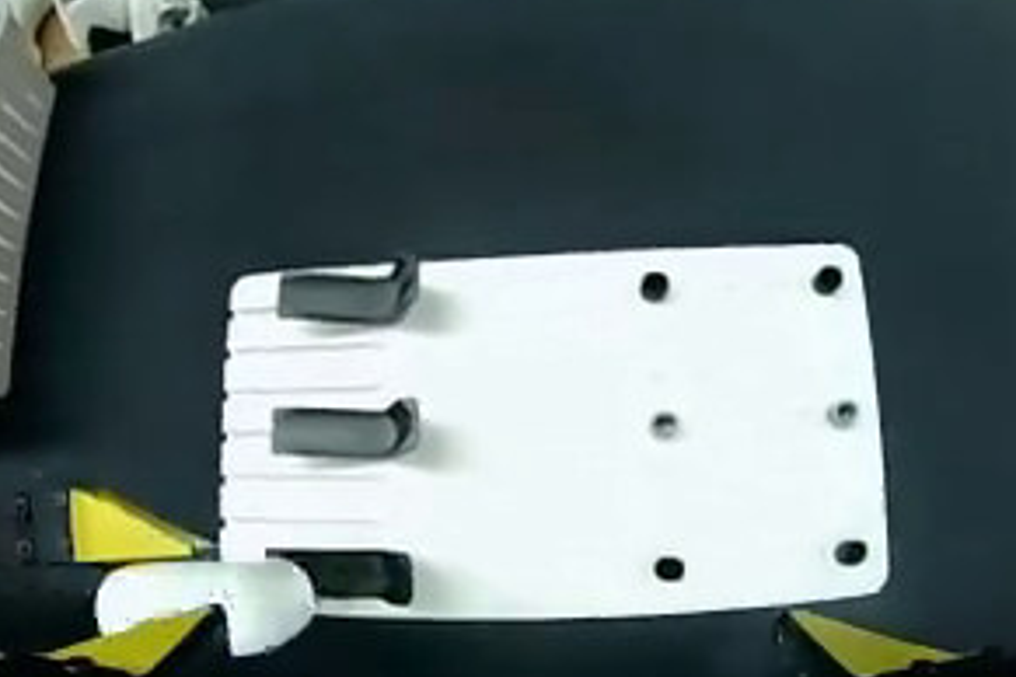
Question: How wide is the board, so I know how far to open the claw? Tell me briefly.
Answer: Best guess: 158 mm.

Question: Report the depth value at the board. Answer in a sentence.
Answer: I'd say 308 mm.

